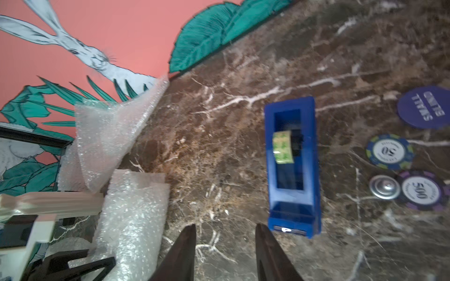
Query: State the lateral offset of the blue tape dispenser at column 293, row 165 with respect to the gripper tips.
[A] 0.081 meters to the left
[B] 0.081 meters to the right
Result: B
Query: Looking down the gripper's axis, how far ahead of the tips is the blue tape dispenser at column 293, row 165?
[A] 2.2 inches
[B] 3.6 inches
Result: B
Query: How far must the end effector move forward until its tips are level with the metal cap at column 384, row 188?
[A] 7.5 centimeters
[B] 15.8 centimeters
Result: A
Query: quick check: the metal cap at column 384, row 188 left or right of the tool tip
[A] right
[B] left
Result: A
